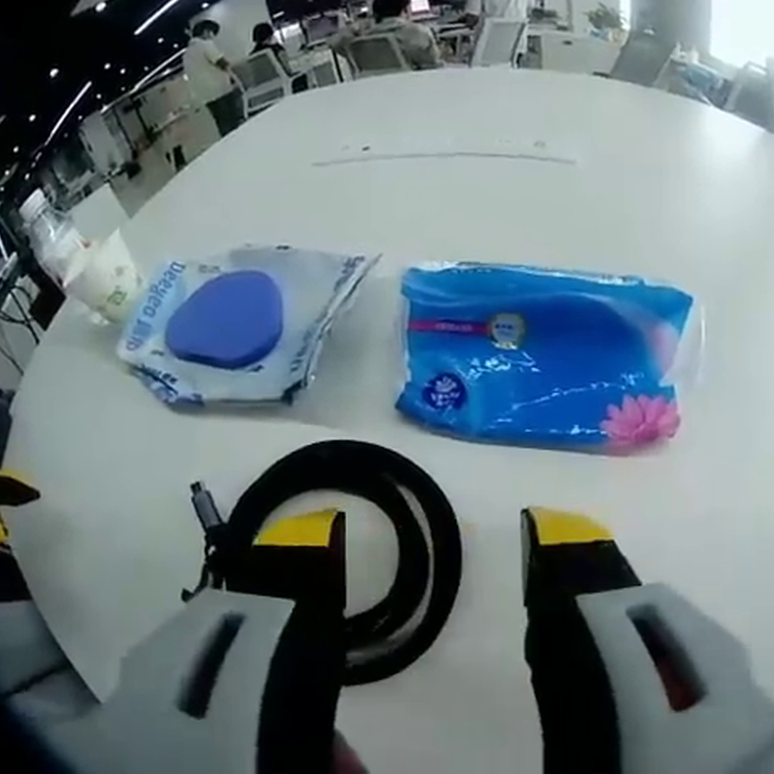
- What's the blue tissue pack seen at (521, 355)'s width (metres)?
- That'd be about 0.077 m.
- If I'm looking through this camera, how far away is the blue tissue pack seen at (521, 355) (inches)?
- Around 6.1 in.
